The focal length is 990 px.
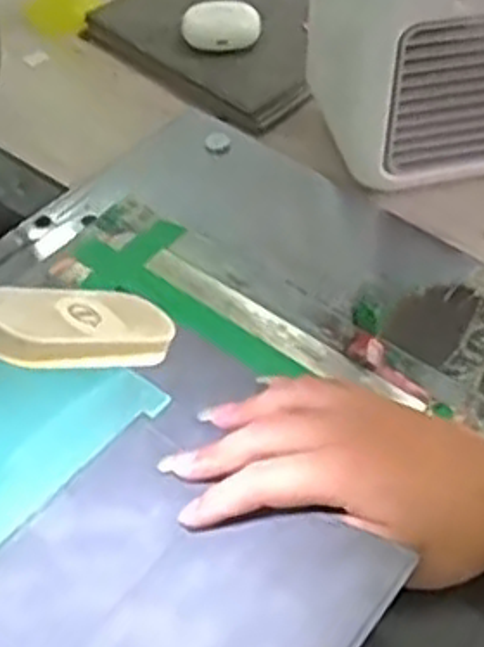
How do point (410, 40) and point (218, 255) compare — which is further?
point (218, 255)

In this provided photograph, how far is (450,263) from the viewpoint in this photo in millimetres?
606

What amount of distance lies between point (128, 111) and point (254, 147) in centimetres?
9.9

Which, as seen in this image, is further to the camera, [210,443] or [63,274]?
[63,274]

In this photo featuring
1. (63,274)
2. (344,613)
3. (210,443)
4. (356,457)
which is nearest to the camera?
(344,613)

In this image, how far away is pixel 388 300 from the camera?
59.9 cm

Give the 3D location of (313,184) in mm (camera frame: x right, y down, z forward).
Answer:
(48, -94, 664)

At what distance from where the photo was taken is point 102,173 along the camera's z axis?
2.204ft

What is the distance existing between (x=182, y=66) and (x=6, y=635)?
413 millimetres

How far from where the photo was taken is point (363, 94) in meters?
0.604

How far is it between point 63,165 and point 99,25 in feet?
0.480

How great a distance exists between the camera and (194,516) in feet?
1.611

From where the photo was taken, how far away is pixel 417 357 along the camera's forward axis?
1.840 ft

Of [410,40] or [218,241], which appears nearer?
[410,40]

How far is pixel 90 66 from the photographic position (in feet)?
2.474

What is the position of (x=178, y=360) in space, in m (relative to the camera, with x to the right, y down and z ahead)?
(-0.034, 0.020, 0.567)

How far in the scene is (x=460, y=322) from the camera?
579mm

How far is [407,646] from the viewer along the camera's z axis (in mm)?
449

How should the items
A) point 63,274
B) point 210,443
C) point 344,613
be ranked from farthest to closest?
point 63,274 > point 210,443 > point 344,613

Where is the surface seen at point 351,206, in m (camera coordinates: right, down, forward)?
(0.073, -0.078, 0.652)

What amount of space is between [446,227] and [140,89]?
0.824ft

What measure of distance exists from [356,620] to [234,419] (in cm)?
13.5

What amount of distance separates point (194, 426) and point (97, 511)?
0.064 m
